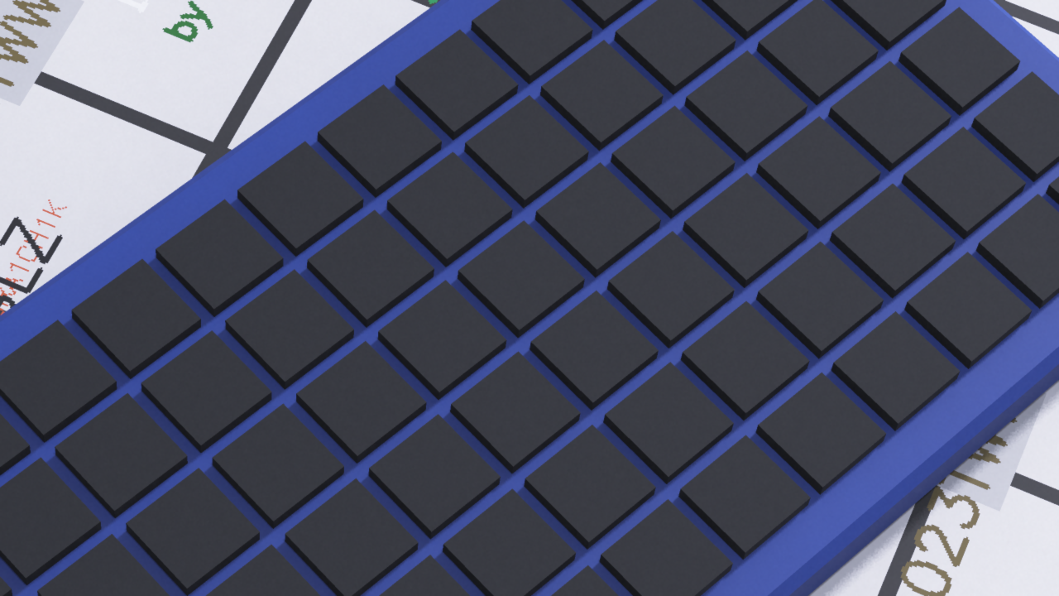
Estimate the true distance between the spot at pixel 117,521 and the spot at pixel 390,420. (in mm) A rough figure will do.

50

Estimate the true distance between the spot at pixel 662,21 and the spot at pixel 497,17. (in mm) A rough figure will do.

31

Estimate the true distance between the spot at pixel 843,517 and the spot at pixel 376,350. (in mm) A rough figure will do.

87

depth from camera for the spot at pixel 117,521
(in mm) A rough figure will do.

551

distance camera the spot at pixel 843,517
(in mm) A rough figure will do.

562

